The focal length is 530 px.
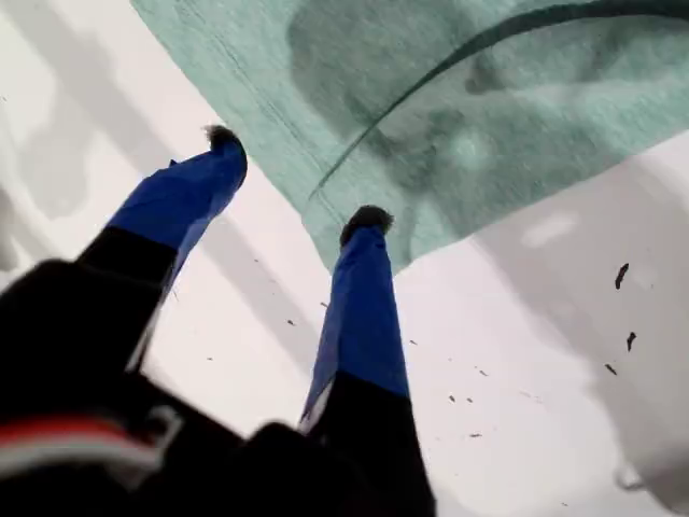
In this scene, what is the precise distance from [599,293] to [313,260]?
4.73 inches

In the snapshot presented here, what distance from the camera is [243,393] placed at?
34.1cm

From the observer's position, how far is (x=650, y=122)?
0.154 meters

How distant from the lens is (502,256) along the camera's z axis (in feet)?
0.668

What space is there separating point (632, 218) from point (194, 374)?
27.9cm

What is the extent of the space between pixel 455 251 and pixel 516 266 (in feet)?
0.077

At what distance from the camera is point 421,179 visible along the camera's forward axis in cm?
19.5

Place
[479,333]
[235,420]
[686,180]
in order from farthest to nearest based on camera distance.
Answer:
[235,420] → [479,333] → [686,180]

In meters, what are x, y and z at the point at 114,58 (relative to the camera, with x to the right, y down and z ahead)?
(-0.097, -0.085, 0.227)

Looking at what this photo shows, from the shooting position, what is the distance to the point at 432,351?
0.249m

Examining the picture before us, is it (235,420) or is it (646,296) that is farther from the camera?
(235,420)

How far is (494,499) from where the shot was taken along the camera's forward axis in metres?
0.292

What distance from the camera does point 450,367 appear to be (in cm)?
25.0

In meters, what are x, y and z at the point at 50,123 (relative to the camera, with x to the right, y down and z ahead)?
(-0.147, -0.068, 0.269)

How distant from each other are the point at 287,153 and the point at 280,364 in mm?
139

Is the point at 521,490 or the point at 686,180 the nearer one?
the point at 686,180

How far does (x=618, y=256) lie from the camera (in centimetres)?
18.5
